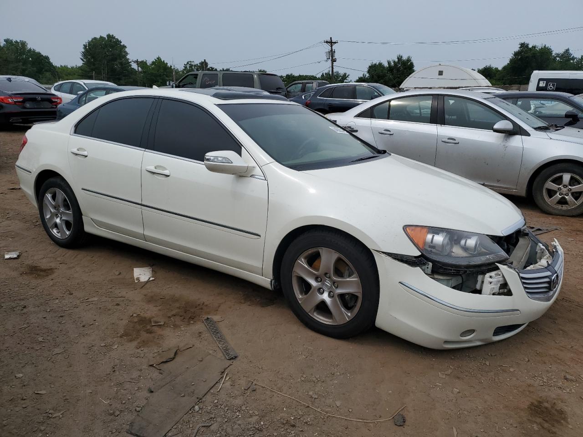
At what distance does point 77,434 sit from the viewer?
7.72ft

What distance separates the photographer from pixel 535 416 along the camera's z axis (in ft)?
8.23

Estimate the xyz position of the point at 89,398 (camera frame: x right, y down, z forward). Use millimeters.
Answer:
(-1088, 968, 2607)

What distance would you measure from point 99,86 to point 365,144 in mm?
11203

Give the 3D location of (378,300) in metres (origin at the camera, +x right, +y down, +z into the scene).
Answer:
(0.53, 0.50, 2.92)

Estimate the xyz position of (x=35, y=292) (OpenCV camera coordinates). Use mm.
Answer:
(-2044, 588, 3877)

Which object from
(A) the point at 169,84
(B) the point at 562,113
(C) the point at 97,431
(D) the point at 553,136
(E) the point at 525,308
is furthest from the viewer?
(A) the point at 169,84

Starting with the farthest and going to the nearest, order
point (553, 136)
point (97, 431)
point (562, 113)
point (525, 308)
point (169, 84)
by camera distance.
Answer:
point (169, 84), point (562, 113), point (553, 136), point (525, 308), point (97, 431)

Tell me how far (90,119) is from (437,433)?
3.82 metres

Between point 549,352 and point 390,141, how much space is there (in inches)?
178

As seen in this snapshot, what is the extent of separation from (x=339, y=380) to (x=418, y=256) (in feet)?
2.77

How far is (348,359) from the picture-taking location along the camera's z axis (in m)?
2.96

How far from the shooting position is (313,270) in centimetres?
314

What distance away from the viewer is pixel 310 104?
14.7 m

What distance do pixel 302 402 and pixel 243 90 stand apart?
9.90 feet

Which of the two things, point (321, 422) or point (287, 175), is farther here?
point (287, 175)

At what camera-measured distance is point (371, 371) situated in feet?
9.40

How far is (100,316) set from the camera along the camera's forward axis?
350 cm

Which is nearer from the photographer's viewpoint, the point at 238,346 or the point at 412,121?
the point at 238,346

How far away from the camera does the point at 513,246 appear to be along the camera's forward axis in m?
3.25

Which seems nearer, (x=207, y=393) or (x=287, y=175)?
(x=207, y=393)

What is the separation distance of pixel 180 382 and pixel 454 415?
1499 millimetres

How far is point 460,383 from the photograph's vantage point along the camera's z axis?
2777mm
